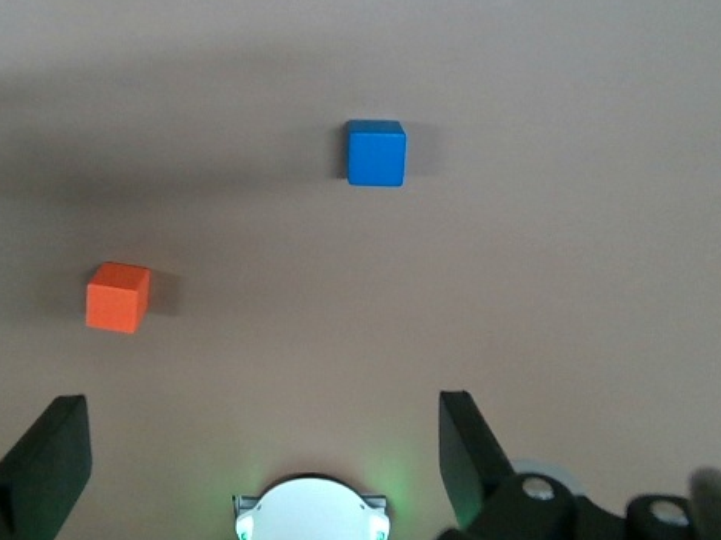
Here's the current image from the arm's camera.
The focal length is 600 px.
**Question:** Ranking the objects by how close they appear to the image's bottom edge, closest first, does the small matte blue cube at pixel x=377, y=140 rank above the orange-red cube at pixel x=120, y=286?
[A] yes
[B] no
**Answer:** B

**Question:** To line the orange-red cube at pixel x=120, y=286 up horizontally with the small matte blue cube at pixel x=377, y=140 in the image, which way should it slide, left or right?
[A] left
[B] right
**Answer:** B

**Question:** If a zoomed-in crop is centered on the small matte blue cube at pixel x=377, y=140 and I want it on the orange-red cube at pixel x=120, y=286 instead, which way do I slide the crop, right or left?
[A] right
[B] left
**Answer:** B

